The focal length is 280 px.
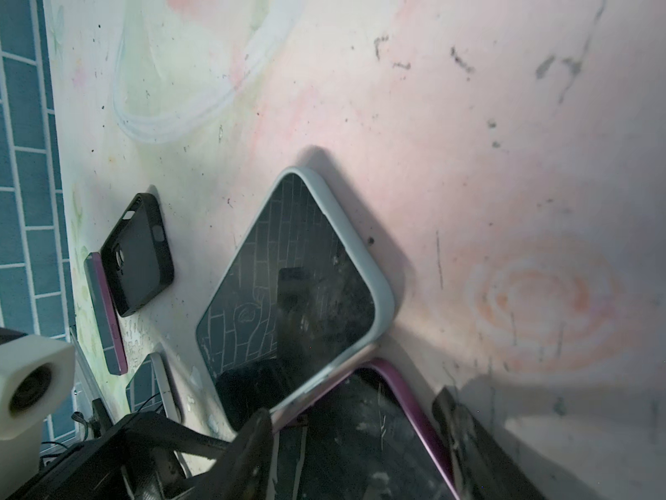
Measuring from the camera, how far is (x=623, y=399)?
62mm

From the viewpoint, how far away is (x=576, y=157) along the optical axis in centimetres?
6.6

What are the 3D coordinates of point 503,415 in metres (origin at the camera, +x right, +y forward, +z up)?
(0.053, 0.081, -0.048)

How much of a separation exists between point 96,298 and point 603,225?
493 mm

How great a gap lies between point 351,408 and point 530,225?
90 millimetres

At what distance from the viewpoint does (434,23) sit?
0.086m

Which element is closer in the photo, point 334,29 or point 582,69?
point 582,69

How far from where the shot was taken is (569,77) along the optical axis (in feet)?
0.215

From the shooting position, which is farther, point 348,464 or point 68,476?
point 68,476

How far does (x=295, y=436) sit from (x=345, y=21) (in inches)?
6.69

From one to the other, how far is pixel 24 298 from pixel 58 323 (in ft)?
0.244

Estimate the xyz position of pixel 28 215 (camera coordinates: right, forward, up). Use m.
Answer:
(-0.528, 0.540, 0.055)

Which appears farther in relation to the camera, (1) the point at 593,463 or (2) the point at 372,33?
(2) the point at 372,33

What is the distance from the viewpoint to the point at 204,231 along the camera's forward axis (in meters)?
0.197

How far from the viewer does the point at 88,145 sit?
1.204 feet

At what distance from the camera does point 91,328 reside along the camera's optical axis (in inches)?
19.26

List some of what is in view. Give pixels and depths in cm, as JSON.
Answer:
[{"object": "pale-cased phone", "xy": [294, 277], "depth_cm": 12.2}]

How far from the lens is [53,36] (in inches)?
16.38
